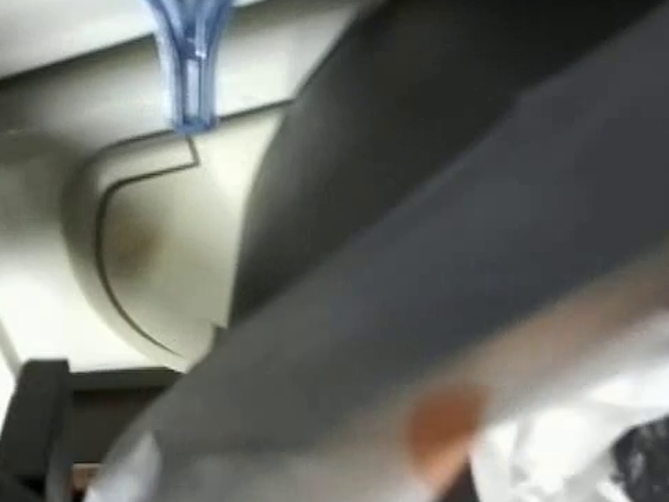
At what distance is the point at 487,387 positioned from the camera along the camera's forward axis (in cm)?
15.6

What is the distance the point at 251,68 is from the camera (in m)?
0.40

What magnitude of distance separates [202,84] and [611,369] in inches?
8.16

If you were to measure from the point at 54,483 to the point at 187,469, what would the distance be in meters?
0.05

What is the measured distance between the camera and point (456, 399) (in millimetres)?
155

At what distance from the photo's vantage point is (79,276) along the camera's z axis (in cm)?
43.8

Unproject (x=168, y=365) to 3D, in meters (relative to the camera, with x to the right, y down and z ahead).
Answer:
(-0.077, 0.053, 0.469)

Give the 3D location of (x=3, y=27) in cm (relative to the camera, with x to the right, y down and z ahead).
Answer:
(-12.7, -8.7, 37.9)

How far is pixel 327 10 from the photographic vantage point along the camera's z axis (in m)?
0.39

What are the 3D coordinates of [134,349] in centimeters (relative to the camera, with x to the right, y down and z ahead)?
(-9.3, 4.6, 46.4)

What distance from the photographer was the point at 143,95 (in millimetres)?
399

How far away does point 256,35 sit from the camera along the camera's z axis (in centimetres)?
39.2

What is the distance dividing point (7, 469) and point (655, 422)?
0.10 metres

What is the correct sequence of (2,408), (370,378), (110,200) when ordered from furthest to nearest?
(2,408), (110,200), (370,378)

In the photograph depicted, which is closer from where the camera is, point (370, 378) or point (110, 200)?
point (370, 378)

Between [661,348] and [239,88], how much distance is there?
26.8 centimetres

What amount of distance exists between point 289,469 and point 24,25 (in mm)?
274

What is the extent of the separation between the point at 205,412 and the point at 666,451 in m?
0.07

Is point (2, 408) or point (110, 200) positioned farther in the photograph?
point (2, 408)

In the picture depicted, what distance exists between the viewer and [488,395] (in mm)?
156

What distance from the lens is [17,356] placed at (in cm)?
48.3

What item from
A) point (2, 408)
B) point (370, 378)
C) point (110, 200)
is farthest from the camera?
point (2, 408)
